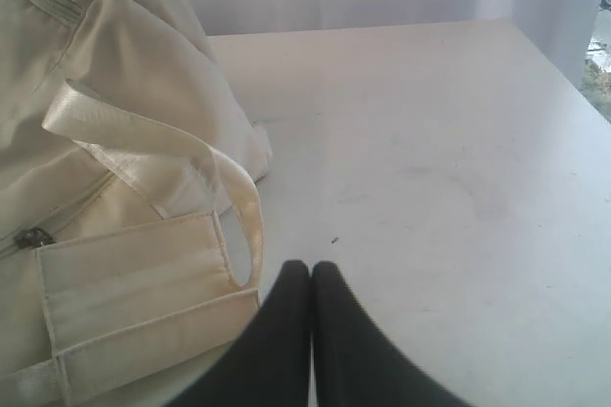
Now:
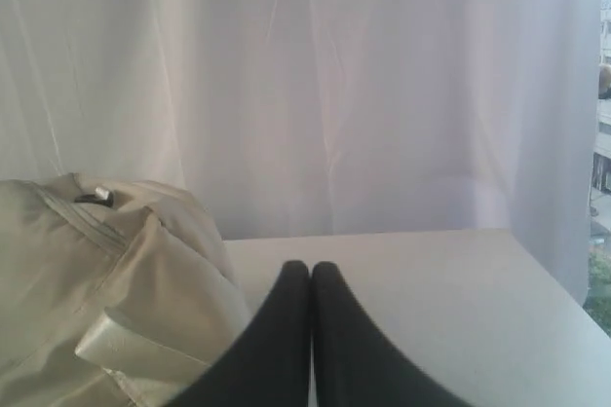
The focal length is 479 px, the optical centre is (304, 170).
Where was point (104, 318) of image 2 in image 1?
[68, 90]
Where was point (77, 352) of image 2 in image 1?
[45, 127]
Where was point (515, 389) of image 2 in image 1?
[499, 167]
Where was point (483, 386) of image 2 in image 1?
[468, 164]
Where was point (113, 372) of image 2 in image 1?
[87, 145]
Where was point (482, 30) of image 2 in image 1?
out of view
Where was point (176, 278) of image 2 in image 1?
[144, 50]
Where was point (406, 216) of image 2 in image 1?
[402, 8]
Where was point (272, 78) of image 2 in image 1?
out of view
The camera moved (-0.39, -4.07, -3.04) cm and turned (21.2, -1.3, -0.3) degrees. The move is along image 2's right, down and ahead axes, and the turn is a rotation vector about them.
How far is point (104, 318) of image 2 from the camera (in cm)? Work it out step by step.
Same point in image 1: (68, 90)
Lens distortion: small
Corrected for the turn = (68, 90) rotated by (-21.2, 1.3, 0.3) degrees = (80, 268)
Disparity in y = 268 − 318 = -50 px
Pixels from centre = 268 − 170 = 98 px
Depth = (focal length × move down − pixels from centre × move ahead) / disparity = (479 × (-4.07) − 98 × (-3.04)) / (-50) = (-1949.53 − (-297.92)) / (-50) = -1651.61 / (-50) = 33.0 cm
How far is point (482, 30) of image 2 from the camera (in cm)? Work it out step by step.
Same point in image 1: out of view, so can't triangulate
Depth by eye ≈ 66.2 cm
